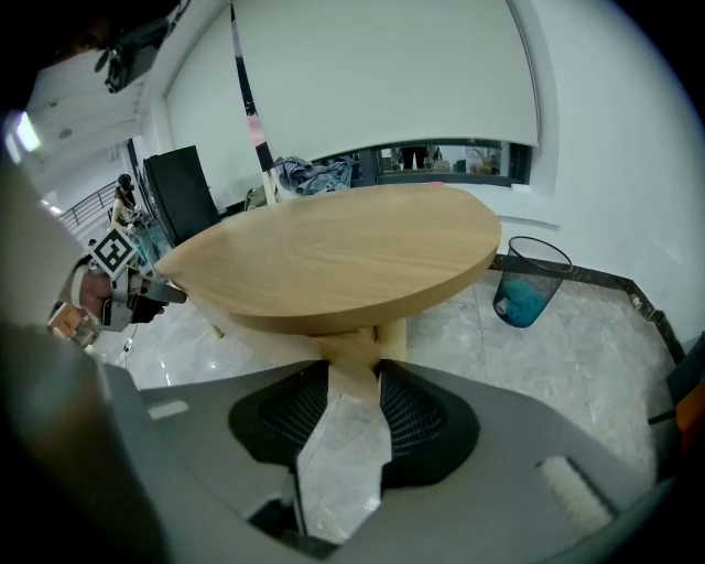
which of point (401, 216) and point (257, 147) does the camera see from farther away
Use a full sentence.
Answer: In terms of distance to the camera, between point (401, 216) and point (257, 147) the larger belongs to point (257, 147).
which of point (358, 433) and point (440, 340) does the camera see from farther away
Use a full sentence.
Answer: In terms of distance to the camera, between point (358, 433) and point (440, 340) the larger belongs to point (440, 340).
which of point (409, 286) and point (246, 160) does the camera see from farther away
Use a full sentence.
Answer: In terms of distance to the camera, between point (409, 286) and point (246, 160) the larger belongs to point (246, 160).
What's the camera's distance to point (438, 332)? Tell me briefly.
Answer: Point (438, 332) lies at roughly 20.7 inches from the camera.
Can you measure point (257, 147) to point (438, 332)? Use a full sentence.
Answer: The direct distance between point (257, 147) and point (438, 332) works out to 65.3 inches.
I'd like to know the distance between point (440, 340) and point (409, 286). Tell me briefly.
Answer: From point (440, 340) to point (409, 286) it is 20.5 inches.
